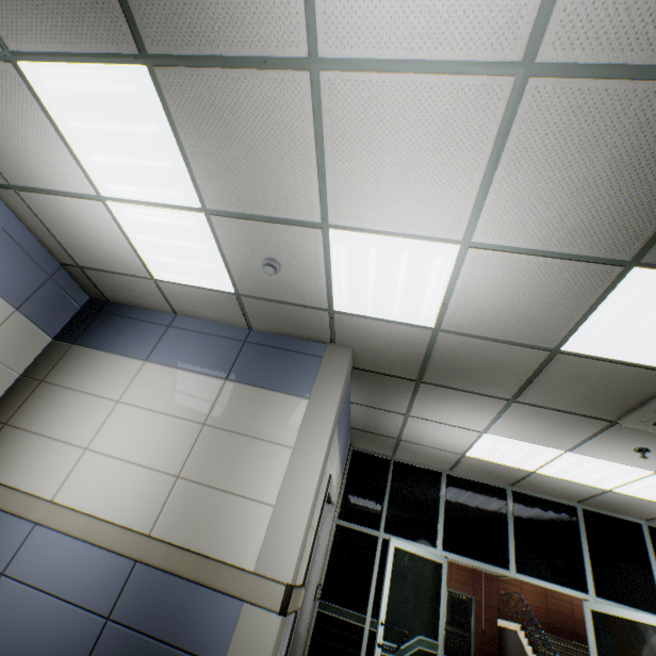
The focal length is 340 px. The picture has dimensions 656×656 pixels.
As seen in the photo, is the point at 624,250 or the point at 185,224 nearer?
the point at 624,250

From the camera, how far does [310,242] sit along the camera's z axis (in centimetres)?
269

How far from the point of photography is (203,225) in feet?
9.35

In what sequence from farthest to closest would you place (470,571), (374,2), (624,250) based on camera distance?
1. (470,571)
2. (624,250)
3. (374,2)

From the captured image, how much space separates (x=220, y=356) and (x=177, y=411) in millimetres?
721

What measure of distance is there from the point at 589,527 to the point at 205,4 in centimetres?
779

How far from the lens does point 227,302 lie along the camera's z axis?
12.1 ft

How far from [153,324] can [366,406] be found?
3.01 m

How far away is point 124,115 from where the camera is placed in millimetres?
2234

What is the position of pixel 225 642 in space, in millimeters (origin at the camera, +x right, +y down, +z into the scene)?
(-715, 2186, 2394)

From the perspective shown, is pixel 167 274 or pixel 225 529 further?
pixel 167 274

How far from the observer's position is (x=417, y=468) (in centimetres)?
618

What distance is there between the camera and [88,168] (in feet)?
8.81

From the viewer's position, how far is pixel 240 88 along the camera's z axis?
75.4 inches

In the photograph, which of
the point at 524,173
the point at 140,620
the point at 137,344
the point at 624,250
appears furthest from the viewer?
the point at 137,344

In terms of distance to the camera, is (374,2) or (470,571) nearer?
(374,2)

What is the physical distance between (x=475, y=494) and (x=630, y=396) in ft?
11.5

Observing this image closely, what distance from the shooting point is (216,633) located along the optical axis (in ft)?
7.96

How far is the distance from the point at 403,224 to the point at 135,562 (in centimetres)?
329

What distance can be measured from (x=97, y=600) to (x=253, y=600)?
1.20m

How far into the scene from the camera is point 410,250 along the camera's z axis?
250 cm

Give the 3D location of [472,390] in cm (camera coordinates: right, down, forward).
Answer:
(160, 69, 380)

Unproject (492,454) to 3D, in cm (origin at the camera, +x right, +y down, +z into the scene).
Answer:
(241, 184, 503)
